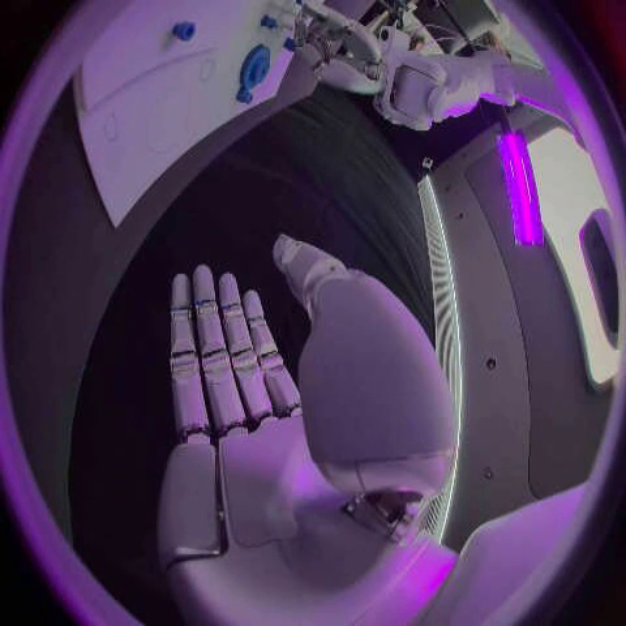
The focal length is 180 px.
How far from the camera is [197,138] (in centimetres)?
16.8
